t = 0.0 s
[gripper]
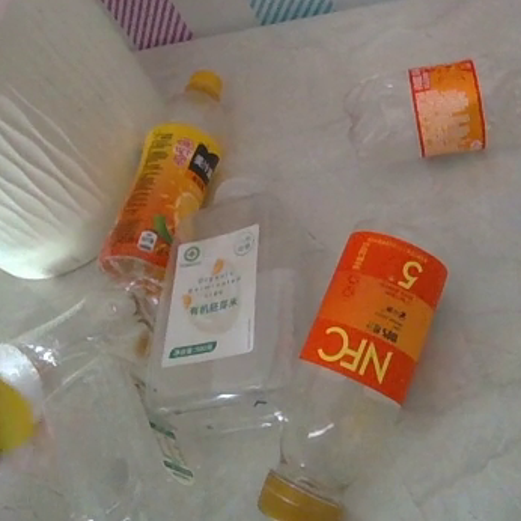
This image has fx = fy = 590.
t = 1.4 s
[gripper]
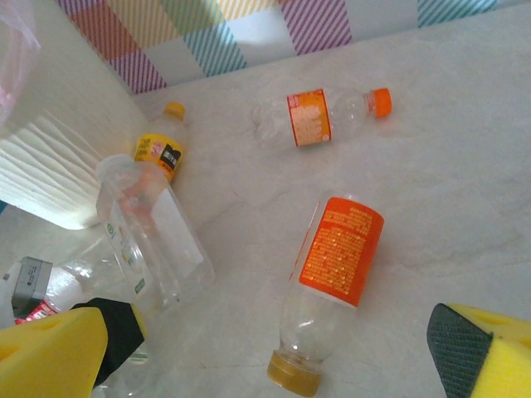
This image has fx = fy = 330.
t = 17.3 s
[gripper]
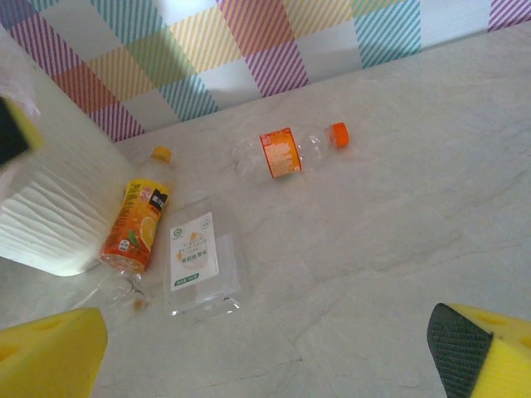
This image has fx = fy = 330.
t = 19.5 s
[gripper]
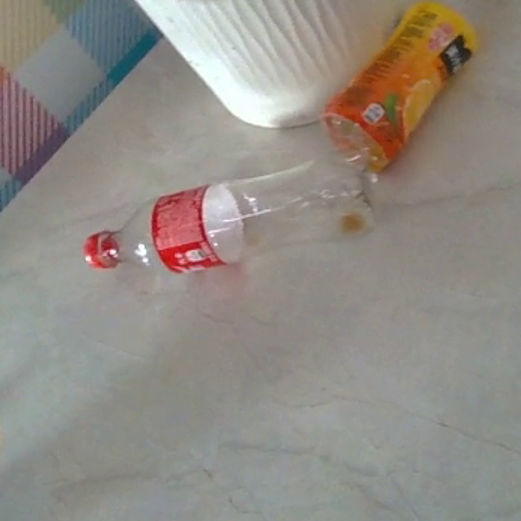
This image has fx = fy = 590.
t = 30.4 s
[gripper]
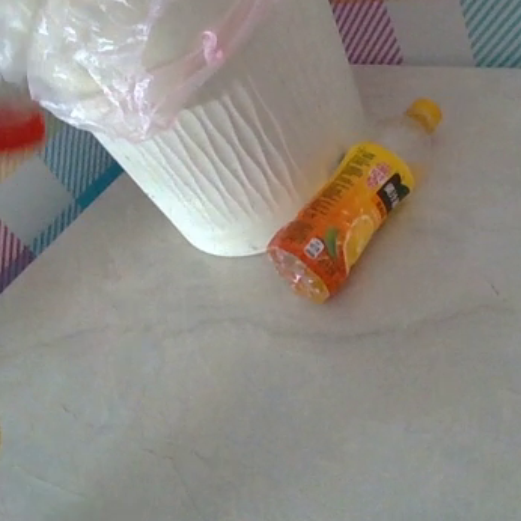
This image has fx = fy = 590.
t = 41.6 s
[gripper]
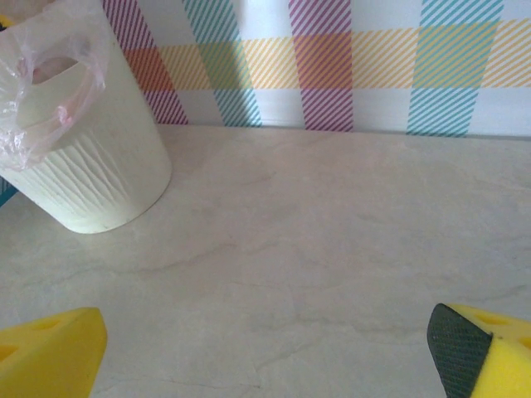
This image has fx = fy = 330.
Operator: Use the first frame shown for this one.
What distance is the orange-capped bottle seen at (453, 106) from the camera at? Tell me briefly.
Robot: The distance between the lens and the orange-capped bottle seen at (453, 106) is 36.9 centimetres.
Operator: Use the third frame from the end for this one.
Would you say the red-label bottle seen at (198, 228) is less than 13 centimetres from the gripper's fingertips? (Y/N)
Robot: N.
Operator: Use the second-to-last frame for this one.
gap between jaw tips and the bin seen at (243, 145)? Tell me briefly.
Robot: The separation between the fingertips and the bin seen at (243, 145) measures 37.3 centimetres.
